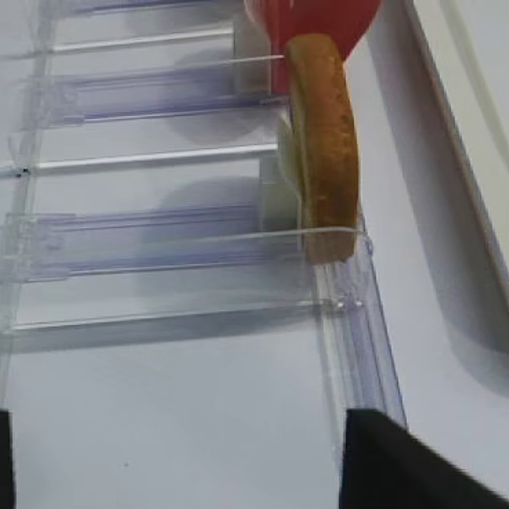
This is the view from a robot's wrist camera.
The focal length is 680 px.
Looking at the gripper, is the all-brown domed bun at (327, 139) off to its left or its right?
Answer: It's right for the all-brown domed bun at (327, 139).
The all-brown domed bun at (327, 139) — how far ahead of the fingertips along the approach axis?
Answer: The all-brown domed bun at (327, 139) is 15.9 centimetres ahead.
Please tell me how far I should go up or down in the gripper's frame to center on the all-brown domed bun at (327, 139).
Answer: The TCP, moving up or down in the gripper's own frame to center on the all-brown domed bun at (327, 139), needs to go 3.3 centimetres up.
